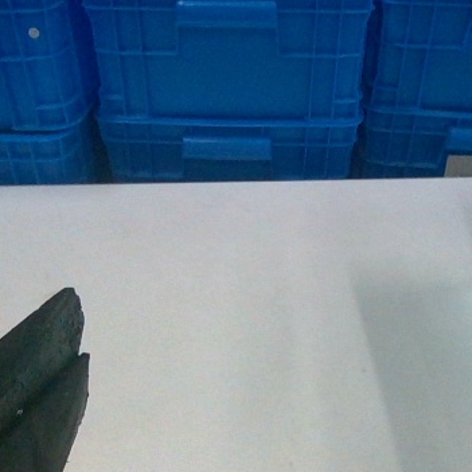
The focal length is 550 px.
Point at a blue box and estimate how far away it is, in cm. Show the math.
Location: (148, 149)
Edges: (107, 148), (349, 152)
Span in the image = √((349 - 107)² + (152 - 148)²) = 242 px
Actual span ≈ 29.0 cm
Depth = focal length · actual span / span in the image = 550 · 29.0 / 242 = 65.9 cm
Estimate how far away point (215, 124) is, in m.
0.62
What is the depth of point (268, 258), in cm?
49.9
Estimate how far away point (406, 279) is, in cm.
47.4
